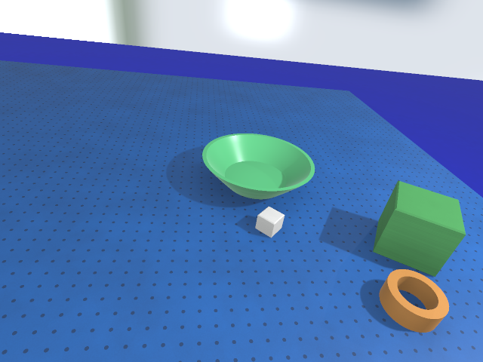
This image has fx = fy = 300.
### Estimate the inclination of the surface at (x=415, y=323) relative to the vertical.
0°

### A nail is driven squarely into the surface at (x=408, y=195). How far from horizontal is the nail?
90°

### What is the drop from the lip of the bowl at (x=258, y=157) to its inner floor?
3 centimeters

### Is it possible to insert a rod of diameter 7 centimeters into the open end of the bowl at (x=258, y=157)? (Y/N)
Y

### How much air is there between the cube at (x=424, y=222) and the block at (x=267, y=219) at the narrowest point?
10 centimeters

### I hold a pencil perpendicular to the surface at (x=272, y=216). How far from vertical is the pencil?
1°

